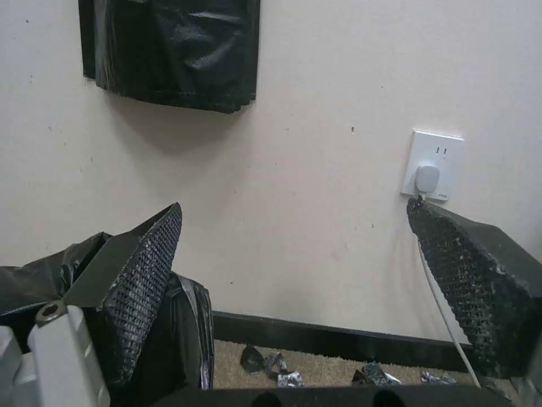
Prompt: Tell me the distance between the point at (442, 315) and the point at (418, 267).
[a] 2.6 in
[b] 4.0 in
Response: [b]

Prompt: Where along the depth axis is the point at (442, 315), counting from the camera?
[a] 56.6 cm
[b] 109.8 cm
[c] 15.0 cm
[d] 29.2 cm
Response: [a]

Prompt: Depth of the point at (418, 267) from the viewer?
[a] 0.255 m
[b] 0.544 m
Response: [b]

